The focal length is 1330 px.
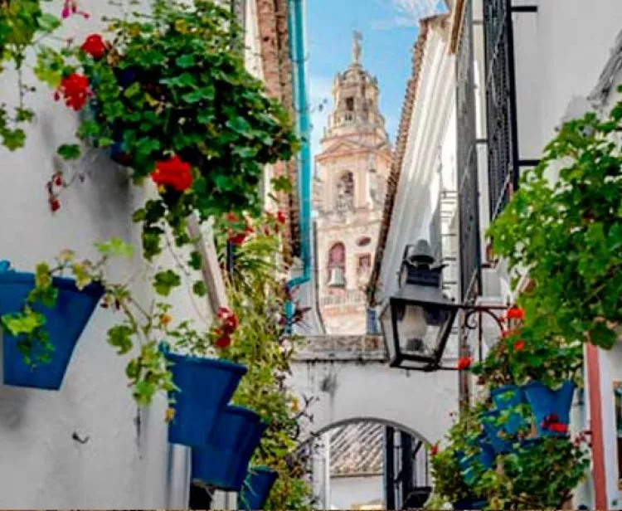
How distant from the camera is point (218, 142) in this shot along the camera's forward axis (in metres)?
3.73

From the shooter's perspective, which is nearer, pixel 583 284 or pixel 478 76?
pixel 583 284

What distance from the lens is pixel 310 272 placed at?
66.0 feet

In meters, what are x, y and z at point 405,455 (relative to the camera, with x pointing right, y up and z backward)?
(1.52, -3.22, -21.53)

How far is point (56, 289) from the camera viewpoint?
289 cm

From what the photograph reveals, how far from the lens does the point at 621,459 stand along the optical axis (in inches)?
225

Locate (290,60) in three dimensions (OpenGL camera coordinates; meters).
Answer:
(-0.20, 1.92, -13.16)

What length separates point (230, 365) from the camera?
15.5ft

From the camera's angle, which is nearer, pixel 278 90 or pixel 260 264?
pixel 260 264

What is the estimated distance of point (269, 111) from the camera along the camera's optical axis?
3971mm

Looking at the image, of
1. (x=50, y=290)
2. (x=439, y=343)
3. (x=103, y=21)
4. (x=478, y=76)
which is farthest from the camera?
(x=478, y=76)

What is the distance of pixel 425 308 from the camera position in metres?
6.63

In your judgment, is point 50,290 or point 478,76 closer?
point 50,290

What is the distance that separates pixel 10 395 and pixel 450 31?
11.8m

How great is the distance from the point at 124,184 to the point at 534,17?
513cm

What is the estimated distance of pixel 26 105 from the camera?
349 cm

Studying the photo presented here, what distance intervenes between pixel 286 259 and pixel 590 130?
479 cm

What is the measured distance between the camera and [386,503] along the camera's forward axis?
23.8 meters

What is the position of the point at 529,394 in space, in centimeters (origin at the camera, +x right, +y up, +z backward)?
(99, -63, -602)

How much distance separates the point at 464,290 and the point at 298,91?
3031mm

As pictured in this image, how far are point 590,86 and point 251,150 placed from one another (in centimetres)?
315

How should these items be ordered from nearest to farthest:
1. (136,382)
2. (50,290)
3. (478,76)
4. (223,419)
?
(50,290) < (136,382) < (223,419) < (478,76)

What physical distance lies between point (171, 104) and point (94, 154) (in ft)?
1.45
